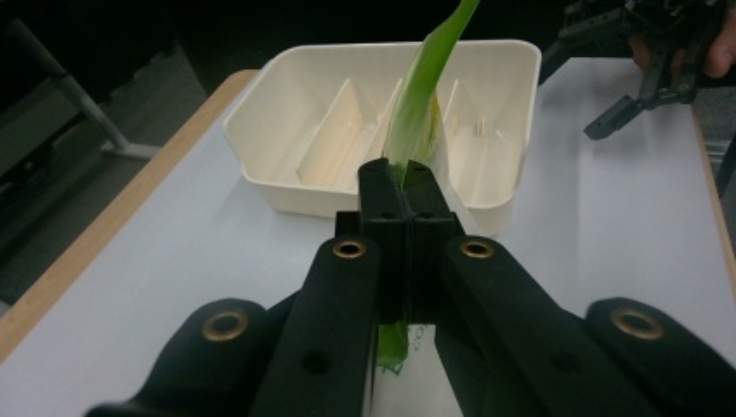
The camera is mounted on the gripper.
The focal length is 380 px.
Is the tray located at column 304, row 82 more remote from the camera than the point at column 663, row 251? Yes.
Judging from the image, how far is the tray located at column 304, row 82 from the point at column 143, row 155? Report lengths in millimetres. 1521
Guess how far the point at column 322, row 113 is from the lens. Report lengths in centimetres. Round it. 41
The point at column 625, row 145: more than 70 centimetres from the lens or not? No.
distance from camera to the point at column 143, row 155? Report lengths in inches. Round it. 63
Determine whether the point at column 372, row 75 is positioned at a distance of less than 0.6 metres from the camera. Yes.
